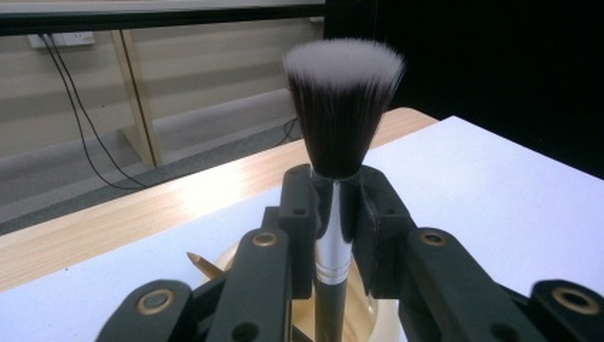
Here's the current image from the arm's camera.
| which farther the spot at (460, 50) vs the spot at (271, 238) | the spot at (460, 50) |
| the spot at (70, 215) depth estimate | 13.1 inches |
| depth of the makeup brush at (341, 121) | 3.0 inches |
| the spot at (271, 238)–the spot at (117, 24) distance | 35.9 inches |
| Euclidean distance the makeup brush at (341, 121) to the spot at (197, 80) | 57.7 inches |
